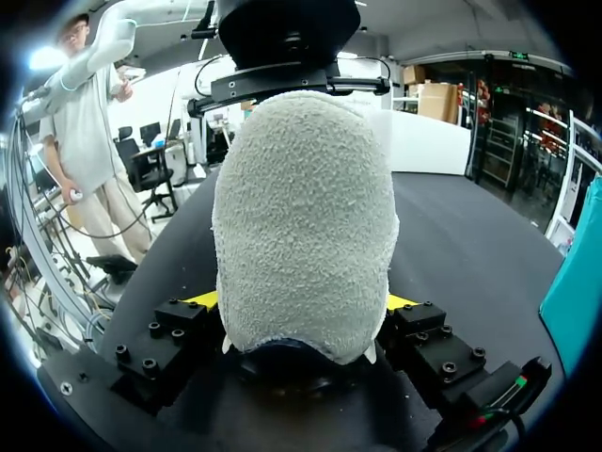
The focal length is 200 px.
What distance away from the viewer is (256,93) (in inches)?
4.40

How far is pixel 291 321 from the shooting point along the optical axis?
0.06m

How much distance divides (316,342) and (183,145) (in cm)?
233.2

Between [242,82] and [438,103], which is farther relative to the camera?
[438,103]

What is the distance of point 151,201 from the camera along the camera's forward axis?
183.6 centimetres

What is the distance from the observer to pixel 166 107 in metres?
3.15

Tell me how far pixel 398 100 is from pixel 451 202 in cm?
494.0

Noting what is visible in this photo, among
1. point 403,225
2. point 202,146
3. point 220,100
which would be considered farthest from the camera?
point 202,146

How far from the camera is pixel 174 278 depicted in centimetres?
15.0

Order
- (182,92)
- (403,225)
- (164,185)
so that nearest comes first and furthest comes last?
(403,225) → (182,92) → (164,185)

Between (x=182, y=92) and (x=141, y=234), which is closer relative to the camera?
(x=141, y=234)

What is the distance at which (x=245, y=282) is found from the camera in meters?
0.06

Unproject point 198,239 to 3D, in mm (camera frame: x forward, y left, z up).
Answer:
(202, 117, -19)

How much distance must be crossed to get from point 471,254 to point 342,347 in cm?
20.7

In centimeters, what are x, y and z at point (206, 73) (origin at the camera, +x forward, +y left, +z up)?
(148.0, 100.8, 156.1)

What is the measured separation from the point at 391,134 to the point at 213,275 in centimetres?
41.7

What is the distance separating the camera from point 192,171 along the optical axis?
5.686ft

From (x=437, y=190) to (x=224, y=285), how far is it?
1.333ft

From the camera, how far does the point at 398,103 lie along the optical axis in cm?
386.0

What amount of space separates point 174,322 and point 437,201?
37.0cm

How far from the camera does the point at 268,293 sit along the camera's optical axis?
0.194 ft

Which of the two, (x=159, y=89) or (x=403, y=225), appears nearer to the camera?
(x=403, y=225)

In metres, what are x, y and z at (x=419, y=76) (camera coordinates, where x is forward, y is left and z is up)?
(2.984, -2.615, 3.262)
